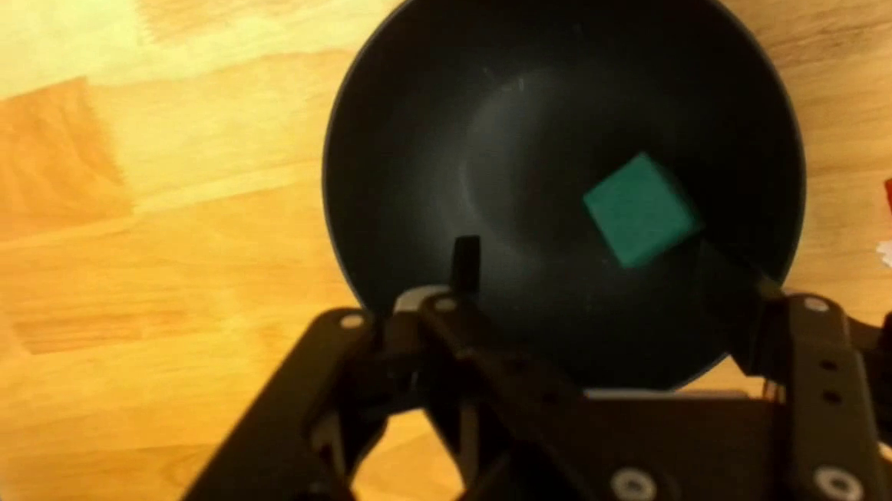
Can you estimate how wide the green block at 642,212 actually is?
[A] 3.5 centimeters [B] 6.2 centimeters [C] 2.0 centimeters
[A]
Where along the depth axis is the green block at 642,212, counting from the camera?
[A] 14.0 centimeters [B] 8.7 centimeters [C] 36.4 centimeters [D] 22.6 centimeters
[D]
